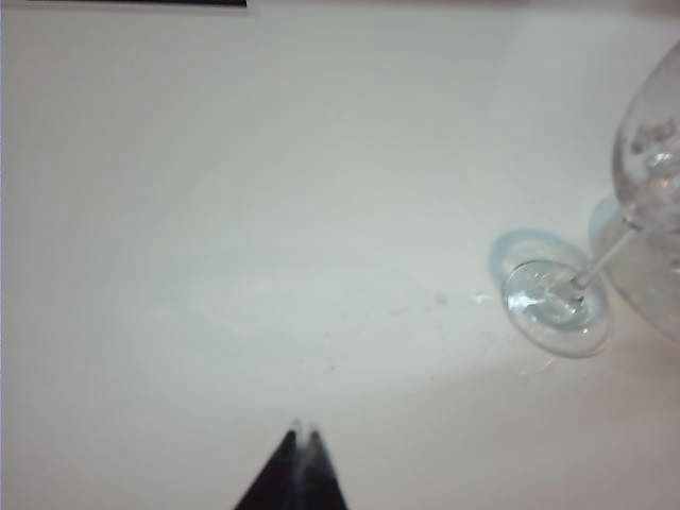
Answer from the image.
Quick check: how far is the surface at <100, 345> from the surface at <323, 33>? Reply in plain English. Measured in 3D, the distance from the surface at <100, 345> to the surface at <323, 33> is 375 mm.
Looking at this photo, what's the depth of the surface at <227, 108>? Reply in plain English. From the viewpoint of this photo, the surface at <227, 108> is 398 mm away.
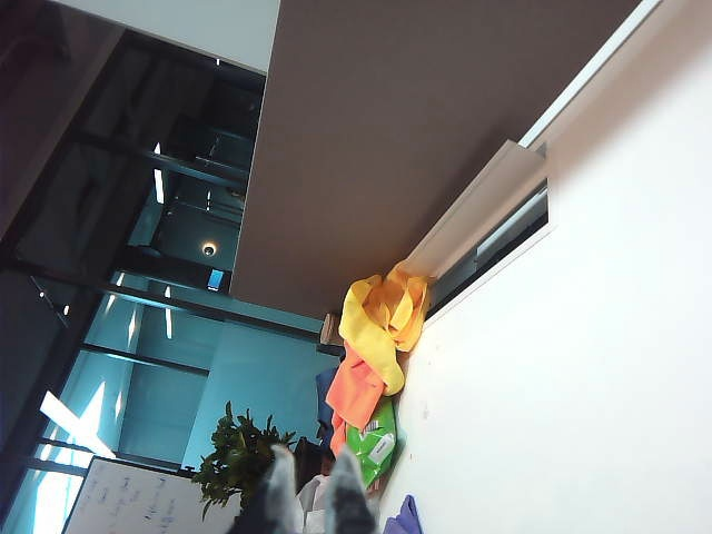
Quick check: how far is the surface at <655, 394> from the surface at <156, 29>? Reply in plain English. Measured in 3D, the distance from the surface at <655, 394> to the surface at <156, 29> is 2182 mm.
Looking at this photo, what's the depth of the surface at <421, 365>? Reply in plain English. From the viewpoint of this photo, the surface at <421, 365> is 822 mm away.
